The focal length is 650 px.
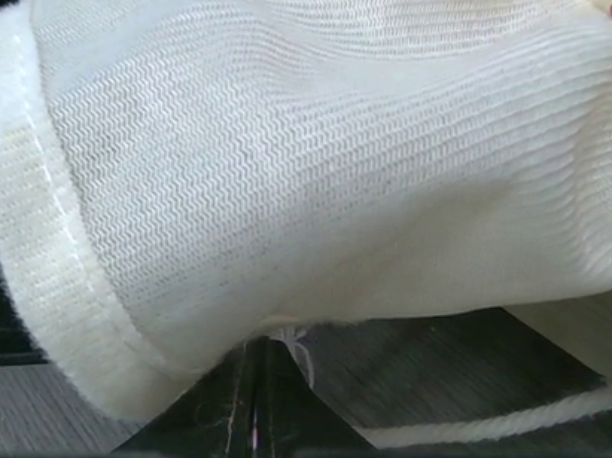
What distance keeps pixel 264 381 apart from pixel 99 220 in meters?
0.046

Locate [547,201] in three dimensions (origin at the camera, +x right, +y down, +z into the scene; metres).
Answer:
(0.031, -0.003, 0.085)

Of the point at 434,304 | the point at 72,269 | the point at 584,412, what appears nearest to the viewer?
the point at 72,269

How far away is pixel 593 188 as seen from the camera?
86 millimetres

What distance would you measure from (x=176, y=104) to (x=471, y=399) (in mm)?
167

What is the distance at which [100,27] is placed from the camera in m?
0.088

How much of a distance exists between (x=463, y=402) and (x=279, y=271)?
0.152 m

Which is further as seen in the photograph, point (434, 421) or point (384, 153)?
point (434, 421)

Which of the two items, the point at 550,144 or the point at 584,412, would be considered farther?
the point at 584,412

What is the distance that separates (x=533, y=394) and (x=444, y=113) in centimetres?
15.6

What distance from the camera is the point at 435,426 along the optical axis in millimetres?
207

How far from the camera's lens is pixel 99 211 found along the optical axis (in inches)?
3.06

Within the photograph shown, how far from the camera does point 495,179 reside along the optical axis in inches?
3.28

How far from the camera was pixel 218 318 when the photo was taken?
0.084 m

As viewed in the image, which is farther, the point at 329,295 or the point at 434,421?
the point at 434,421

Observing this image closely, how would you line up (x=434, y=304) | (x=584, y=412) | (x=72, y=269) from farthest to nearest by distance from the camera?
(x=584, y=412)
(x=434, y=304)
(x=72, y=269)

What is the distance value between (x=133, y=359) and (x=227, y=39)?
4.4 centimetres

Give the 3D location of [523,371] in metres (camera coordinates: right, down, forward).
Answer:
(0.072, 0.048, 0.216)

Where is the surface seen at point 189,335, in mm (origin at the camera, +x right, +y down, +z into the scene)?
(-15, 14, 83)

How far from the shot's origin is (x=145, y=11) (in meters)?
0.089

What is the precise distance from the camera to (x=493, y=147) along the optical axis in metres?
0.083

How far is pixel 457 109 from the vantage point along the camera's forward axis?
0.084 meters
